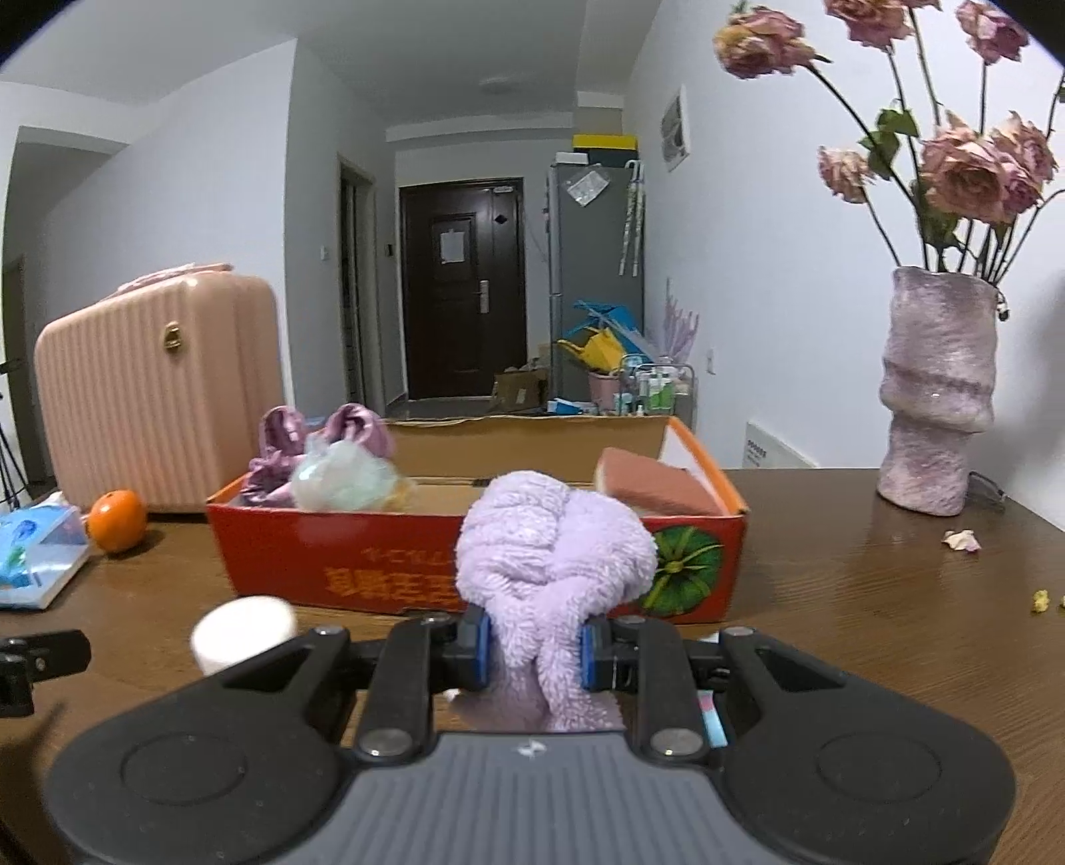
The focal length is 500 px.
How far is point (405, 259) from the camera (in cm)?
434.0
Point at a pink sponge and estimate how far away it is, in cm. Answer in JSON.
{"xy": [656, 490], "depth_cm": 28.4}
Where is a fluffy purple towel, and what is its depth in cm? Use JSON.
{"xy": [556, 553], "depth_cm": 12.8}
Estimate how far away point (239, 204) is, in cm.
212.9
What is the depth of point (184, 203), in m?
2.08
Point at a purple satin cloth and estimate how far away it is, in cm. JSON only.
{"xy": [287, 453], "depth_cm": 33.9}
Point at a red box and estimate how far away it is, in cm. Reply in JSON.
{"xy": [347, 553], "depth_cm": 27.2}
